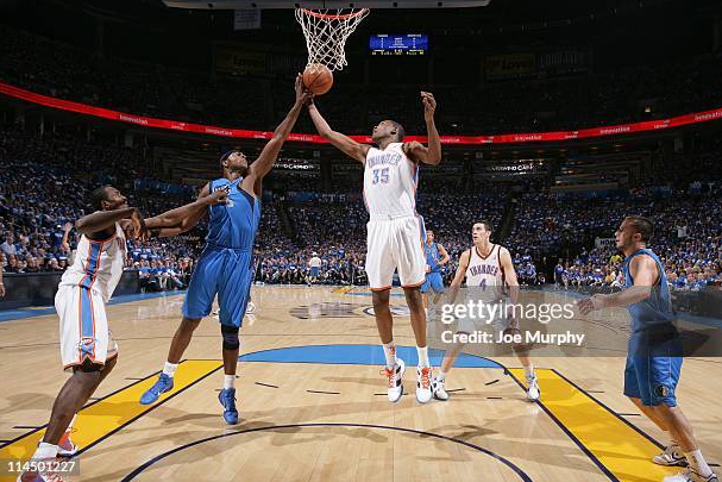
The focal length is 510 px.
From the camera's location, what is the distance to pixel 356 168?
35901 mm

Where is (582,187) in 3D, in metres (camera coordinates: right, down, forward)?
(14.42, -3.49, 33.14)

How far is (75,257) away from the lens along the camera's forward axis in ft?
10.5

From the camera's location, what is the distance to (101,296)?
10.5 ft

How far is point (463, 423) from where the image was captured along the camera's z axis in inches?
157

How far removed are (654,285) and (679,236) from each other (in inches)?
803

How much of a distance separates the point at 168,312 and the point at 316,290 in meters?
8.41

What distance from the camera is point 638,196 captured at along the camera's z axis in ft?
89.4

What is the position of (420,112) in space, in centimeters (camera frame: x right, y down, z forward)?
(401, -867, 3430)

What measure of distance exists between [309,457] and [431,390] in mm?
1609

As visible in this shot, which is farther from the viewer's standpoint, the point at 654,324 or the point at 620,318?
the point at 620,318

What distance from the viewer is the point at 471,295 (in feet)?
18.6

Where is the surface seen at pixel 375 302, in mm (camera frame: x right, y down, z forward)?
(119, 517, 4254)

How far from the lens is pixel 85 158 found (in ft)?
86.2

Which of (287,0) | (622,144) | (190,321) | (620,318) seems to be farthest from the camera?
(622,144)

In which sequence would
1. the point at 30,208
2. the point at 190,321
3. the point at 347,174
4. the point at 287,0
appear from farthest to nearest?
the point at 347,174, the point at 30,208, the point at 287,0, the point at 190,321

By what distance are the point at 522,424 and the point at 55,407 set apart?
3.22 m

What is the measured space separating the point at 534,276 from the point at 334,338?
15.5 metres

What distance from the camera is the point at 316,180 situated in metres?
35.2

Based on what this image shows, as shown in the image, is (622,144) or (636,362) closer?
(636,362)

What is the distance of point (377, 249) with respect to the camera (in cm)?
424

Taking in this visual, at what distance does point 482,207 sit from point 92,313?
30.4m

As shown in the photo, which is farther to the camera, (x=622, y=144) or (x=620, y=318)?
(x=622, y=144)
